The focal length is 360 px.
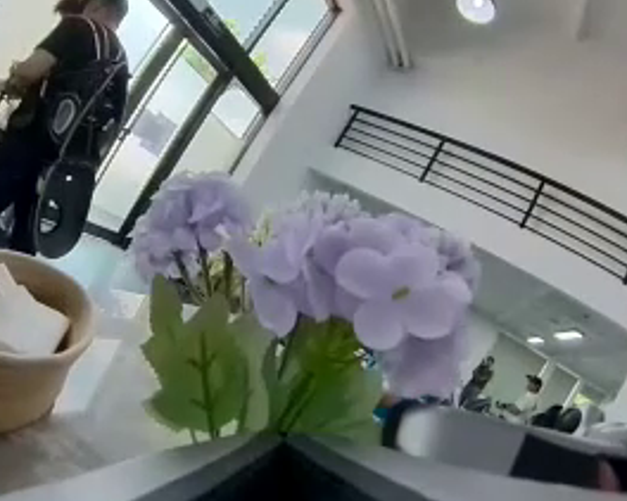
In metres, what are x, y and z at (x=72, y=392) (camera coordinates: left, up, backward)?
(0.287, -0.173, -0.359)

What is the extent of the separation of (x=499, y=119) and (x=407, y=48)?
2.19m

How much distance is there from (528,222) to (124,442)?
555.6cm

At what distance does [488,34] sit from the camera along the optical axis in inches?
220.67

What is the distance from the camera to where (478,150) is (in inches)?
205.01

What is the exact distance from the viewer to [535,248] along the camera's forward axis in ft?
15.05

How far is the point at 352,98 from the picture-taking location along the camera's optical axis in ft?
20.01

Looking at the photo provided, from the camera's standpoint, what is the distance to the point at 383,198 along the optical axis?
550.7 centimetres

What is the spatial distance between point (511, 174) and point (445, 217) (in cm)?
122.6

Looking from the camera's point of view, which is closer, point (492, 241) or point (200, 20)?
point (200, 20)

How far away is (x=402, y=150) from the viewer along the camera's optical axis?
575.8 cm

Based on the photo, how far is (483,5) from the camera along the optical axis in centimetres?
415.8

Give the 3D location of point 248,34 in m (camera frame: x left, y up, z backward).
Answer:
(0.809, 2.834, -4.225)

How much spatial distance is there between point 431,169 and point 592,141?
256.0 centimetres

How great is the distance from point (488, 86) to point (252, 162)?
13.348ft

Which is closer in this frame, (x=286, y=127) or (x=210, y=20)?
(x=210, y=20)

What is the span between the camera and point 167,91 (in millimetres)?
3690

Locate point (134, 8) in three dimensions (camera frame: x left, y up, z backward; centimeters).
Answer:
(173.2, 243.4, -290.9)

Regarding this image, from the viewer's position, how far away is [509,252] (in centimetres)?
469.7

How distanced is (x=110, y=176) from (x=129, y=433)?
399.4cm
